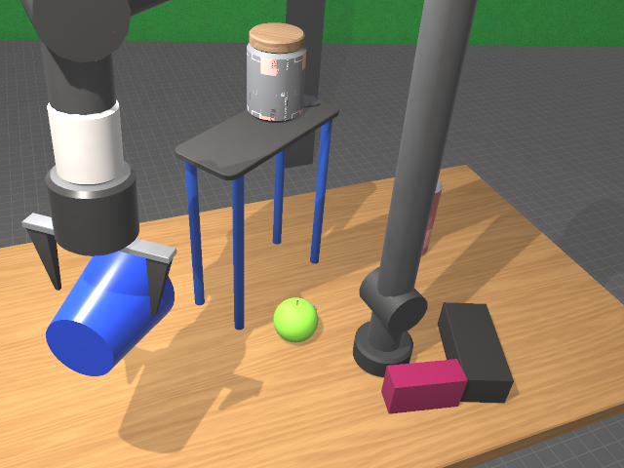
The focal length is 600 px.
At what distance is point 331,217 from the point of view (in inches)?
42.22

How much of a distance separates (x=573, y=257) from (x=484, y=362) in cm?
156.1

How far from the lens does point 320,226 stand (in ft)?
3.039

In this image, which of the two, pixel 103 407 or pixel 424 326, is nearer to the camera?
pixel 103 407

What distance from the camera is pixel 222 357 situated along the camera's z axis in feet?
2.647

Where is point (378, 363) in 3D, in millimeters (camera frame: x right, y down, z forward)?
(86, 166, 780)

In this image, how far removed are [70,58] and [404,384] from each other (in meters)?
0.528

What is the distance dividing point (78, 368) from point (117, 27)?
0.296 metres

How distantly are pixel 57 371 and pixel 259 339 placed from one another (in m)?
0.267

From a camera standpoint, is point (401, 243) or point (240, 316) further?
point (240, 316)

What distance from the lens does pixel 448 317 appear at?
0.831m

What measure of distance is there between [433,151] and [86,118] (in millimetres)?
337

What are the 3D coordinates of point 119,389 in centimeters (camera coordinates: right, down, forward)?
(-24.3, 19.6, 75.4)

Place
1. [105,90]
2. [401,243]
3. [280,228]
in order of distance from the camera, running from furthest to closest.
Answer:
1. [280,228]
2. [401,243]
3. [105,90]

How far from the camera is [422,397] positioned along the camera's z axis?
0.746 m

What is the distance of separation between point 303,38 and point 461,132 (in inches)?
88.74

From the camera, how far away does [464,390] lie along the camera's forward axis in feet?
2.501

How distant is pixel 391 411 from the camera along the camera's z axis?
2.472 ft

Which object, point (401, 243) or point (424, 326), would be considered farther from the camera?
point (424, 326)

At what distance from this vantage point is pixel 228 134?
29.49 inches

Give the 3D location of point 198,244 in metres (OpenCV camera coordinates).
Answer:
(-0.153, 0.014, 0.811)

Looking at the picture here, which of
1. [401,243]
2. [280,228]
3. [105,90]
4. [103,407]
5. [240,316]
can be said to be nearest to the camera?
[105,90]

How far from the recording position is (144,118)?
2772mm
